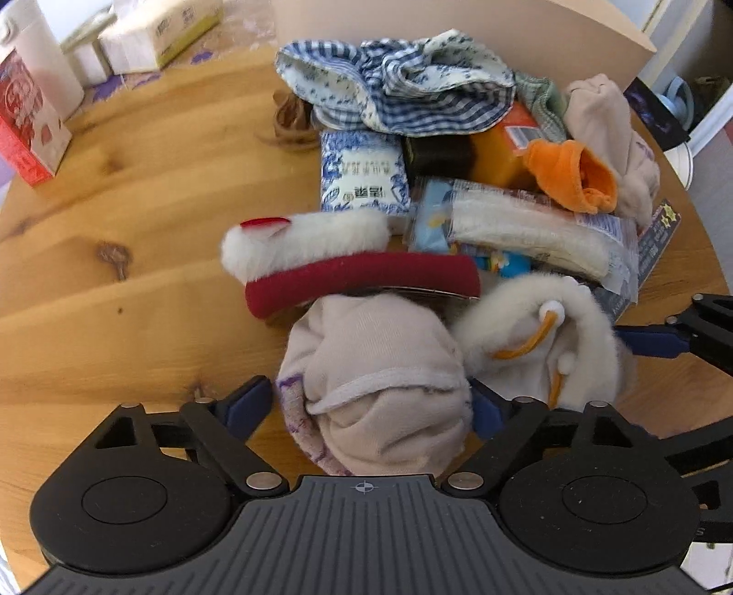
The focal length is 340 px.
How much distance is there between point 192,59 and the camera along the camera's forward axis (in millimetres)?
220

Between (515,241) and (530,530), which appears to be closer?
(530,530)

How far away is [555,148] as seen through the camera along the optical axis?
5.11 inches

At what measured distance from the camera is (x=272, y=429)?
0.142 m

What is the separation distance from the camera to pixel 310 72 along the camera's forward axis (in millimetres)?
158

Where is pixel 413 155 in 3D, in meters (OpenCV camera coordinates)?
(0.024, -0.073, 0.156)

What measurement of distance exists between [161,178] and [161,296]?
82mm

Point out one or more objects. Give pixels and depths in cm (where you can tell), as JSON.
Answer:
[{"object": "blue-white tissue pack", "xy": [361, 179], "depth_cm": 15.5}, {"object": "red-and-white furry headband", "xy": [347, 270], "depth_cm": 12.8}, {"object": "round wooden table", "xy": [114, 238], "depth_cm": 16.6}, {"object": "blue checked cloth", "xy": [398, 87]}]

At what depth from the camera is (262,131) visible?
0.632 feet

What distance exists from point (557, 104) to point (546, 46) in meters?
0.039

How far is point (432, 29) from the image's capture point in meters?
0.140

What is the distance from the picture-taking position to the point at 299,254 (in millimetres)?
131

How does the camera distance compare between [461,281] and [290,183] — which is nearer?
[461,281]

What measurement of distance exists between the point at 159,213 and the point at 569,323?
218 millimetres

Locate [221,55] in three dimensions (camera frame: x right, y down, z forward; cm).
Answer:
(-12.3, -21.6, 22.1)

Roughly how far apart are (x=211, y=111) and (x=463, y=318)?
214 millimetres

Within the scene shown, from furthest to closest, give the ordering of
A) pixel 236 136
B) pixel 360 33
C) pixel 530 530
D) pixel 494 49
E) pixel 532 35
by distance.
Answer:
pixel 236 136
pixel 360 33
pixel 494 49
pixel 532 35
pixel 530 530

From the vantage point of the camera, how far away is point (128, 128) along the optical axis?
0.633 feet
